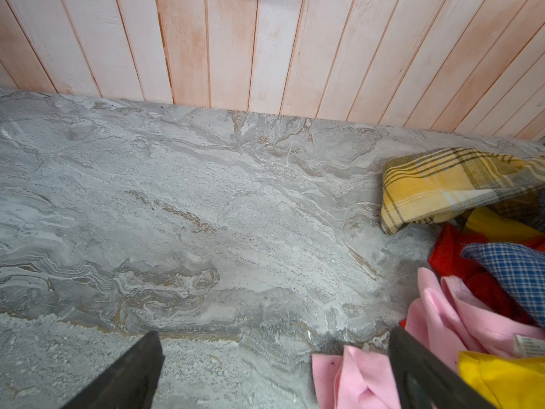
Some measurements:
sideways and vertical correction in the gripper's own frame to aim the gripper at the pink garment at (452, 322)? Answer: Go 16.7 centimetres to the right and 9.5 centimetres down.
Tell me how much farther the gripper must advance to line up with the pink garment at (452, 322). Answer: Around 8.3 centimetres to go.
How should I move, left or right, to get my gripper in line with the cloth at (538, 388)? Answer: Right, I think.
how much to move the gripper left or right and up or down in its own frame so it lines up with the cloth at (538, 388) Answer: To line the gripper up with the cloth at (538, 388) in its own frame, it should move 16.8 centimetres to the right and 7.1 centimetres down.
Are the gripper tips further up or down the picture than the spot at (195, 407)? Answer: The gripper tips are further up in the picture.
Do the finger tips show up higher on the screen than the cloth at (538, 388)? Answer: Yes.
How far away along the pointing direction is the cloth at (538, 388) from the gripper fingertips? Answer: About 1.9 centimetres, forward only.
